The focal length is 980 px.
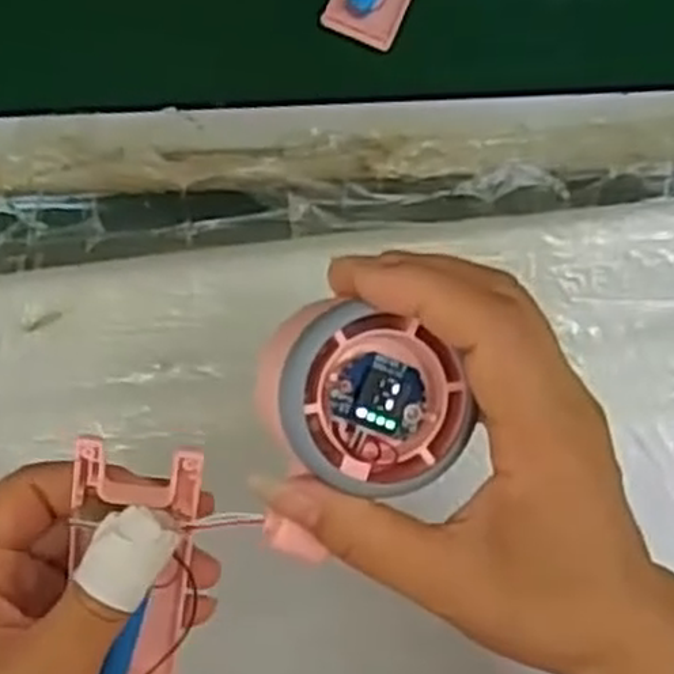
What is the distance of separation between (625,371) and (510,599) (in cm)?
25.9

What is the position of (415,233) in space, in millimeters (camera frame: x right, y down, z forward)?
(39, -52, 518)

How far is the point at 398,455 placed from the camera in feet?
0.949

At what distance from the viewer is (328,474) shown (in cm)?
28.2

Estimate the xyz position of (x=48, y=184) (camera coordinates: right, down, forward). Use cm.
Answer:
(-15.0, -7.8, 50.7)

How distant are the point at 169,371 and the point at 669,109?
0.963ft

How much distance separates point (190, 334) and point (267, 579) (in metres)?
0.136

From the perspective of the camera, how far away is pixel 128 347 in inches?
19.64

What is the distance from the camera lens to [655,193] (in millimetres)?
528

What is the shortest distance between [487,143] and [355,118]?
0.070m

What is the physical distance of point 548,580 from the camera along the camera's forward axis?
0.905ft

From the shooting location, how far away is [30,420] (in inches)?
19.24

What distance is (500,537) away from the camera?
10.85 inches

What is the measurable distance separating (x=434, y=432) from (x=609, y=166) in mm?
287

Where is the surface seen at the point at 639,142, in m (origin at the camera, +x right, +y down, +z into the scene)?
(0.155, -0.099, 0.534)

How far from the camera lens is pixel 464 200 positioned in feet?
1.722

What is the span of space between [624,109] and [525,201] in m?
0.074

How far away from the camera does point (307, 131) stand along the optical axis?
52.6 cm
